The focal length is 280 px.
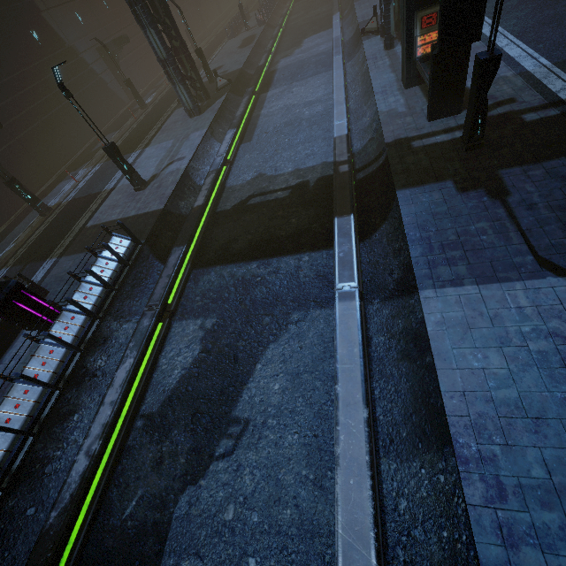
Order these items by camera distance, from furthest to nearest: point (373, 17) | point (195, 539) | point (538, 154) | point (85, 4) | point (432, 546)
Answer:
point (85, 4), point (373, 17), point (538, 154), point (195, 539), point (432, 546)

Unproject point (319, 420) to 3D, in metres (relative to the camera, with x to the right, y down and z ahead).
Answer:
(0.86, 3.22, 6.62)

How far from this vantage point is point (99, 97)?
2809 cm

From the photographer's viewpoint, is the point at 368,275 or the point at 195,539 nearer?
the point at 195,539

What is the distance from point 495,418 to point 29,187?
97.4ft

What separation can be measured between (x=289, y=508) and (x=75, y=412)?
6.79 metres

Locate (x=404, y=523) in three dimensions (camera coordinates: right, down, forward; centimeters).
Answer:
(215, 427, 501)

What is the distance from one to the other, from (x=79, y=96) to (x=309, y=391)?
33.3 meters

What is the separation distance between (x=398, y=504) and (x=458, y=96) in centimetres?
1229

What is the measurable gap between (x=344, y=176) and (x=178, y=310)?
8070 millimetres

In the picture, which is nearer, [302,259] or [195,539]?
[195,539]

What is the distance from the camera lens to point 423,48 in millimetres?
11688

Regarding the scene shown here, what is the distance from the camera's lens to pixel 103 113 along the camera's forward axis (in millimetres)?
28391

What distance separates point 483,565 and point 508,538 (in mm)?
516

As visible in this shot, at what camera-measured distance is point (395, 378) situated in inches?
253

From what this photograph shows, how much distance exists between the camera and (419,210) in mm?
8117

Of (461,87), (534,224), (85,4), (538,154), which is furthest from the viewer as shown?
(85,4)

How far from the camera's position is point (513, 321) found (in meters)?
5.58

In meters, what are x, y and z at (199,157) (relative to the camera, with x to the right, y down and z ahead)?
(-4.88, -7.30, 16.52)

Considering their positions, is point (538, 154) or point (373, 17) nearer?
point (538, 154)

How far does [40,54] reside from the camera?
23172mm

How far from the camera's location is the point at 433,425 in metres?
5.29

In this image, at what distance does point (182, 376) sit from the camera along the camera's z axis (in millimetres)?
8586
